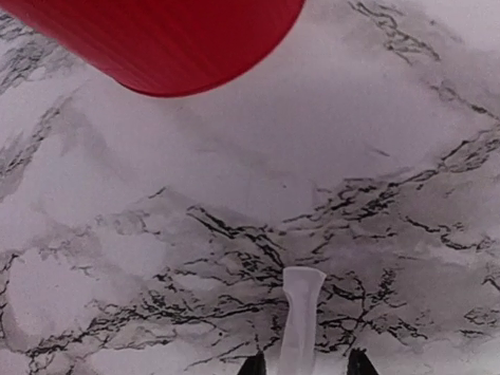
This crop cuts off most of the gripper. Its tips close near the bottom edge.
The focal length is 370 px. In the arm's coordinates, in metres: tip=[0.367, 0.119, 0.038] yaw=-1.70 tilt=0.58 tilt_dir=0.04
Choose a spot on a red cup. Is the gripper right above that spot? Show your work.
Red cup: pixel (173, 15)
Where the gripper would land: (314, 340)
Error right in the picture ≈ -0.033 m
Error up in the picture ≈ 0.100 m
Picture right, in the arm's axes = (cos(yaw), sin(yaw)) = (cos(-1.70), sin(-1.70)) = (-0.129, -0.992)
Picture up, in the arm's axes = (-sin(yaw), cos(yaw)) = (0.992, -0.129)
Move = error right × picture right + error up × picture up = -0.033 × (-0.129, -0.992) + 0.100 × (0.992, -0.129) = (0.103, 0.020) m
Goal = tip + move = (0.367, 0.119) + (0.103, 0.020) = (0.470, 0.139) m
Distance to move = √(0.103² + 0.020²) = 0.105 m
Lined up (within 0.02 m)? 0.105 ≥ 0.02, so no
